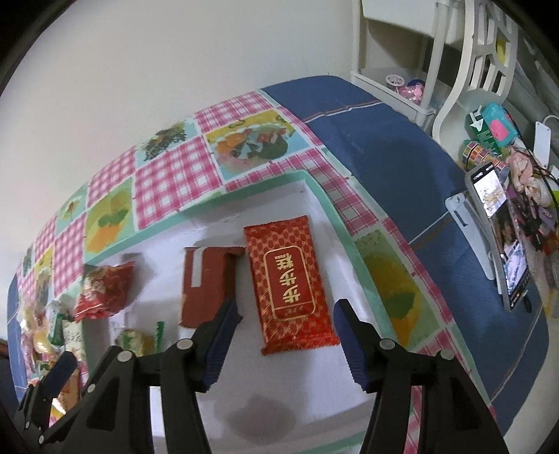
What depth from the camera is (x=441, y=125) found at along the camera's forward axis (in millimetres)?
226

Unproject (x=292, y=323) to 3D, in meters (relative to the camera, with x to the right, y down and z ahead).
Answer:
(0.007, 0.058, 0.154)

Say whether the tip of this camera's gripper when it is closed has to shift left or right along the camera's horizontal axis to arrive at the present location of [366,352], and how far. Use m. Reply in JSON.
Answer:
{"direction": "right", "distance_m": 0.030}

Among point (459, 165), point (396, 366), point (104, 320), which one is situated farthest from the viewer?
point (459, 165)

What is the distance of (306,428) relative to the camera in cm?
12.7

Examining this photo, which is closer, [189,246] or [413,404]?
[413,404]

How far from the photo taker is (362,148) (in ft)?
0.805

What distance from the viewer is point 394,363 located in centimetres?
6.2

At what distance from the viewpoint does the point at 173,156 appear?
0.881 ft

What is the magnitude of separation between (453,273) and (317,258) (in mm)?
145

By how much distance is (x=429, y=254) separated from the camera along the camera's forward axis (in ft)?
0.588

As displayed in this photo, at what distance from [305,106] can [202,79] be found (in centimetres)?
19.5

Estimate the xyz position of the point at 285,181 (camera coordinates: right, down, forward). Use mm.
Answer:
(3, -63, 202)

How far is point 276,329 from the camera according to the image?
153 millimetres

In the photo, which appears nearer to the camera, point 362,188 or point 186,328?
point 186,328

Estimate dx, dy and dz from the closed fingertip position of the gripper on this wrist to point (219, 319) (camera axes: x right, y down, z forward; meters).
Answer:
(-0.030, -0.003, -0.038)

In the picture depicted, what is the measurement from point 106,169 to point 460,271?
560 mm

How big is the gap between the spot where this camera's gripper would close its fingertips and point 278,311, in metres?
0.033

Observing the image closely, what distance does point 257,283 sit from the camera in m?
0.173

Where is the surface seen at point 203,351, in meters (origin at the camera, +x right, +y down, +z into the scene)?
(-0.030, 0.040, 0.071)

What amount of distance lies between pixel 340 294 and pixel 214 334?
11.8cm

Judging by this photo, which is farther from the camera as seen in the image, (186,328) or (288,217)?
(288,217)

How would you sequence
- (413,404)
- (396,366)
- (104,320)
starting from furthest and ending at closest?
(104,320)
(413,404)
(396,366)

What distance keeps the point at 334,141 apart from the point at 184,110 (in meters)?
0.279

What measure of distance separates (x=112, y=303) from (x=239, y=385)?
0.482 ft

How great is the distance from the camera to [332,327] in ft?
0.502

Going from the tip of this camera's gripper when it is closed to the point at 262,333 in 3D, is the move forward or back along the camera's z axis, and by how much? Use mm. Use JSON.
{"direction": "forward", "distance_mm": 28}
